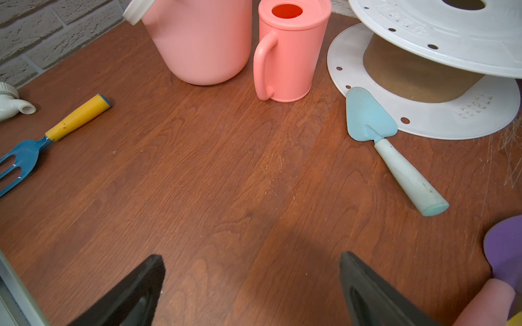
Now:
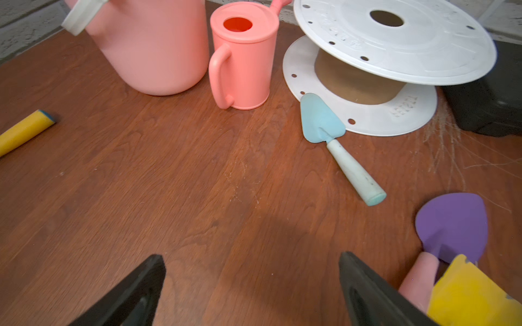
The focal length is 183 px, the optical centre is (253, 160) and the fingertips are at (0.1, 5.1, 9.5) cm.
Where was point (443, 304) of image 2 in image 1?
out of view
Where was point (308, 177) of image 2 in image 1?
[350, 177]
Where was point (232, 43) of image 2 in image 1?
[280, 30]
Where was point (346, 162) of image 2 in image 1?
[398, 165]
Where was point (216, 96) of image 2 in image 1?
[257, 87]
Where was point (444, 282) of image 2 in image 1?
out of view
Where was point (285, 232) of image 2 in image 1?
[322, 232]
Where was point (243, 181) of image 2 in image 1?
[279, 175]
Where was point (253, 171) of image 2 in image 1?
[291, 166]
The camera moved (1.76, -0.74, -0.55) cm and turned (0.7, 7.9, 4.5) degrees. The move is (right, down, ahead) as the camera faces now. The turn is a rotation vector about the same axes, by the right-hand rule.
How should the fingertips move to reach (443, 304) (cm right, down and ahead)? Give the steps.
Match in image 1: out of view, so can't triangulate
Estimated depth ≈ 19.2 cm
Right of the camera ≈ 20.1 cm
Down from the camera ≈ 14.1 cm
Offset = (right, down, depth) - fingertips = (20.1, 14.1, 19.2) - (0.1, 5.1, 9.5) = (20.0, 9.0, 9.7) cm
Is that point where the fingertips would close? no
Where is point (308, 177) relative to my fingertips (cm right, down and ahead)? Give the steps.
Match in image 1: (350, 177)
Lens distortion: small
With the camera's turn undone = (350, 177) rotated by (-0.7, -7.9, -4.5) degrees = (321, 172)
Disparity in x = 321 - 308 = 13 px
Pixels from centre = 321 - 253 = 68 px
Depth = (focal length × move right - pixels from centre × move ahead) / disparity = (183 × 1.76 - 68 × (-0.55)) / 13 = (322.08 - (-37.4)) / 13 = 359.48 / 13 = 27.7 cm
Right of the camera ≈ 8.3 cm
Down from the camera ≈ 2.4 cm
Offset = (right, down, depth) - fingertips = (8.3, 2.4, 27.7) - (0.1, 5.1, 9.5) = (8.2, -2.7, 18.2) cm
Is that point where the fingertips would close? no
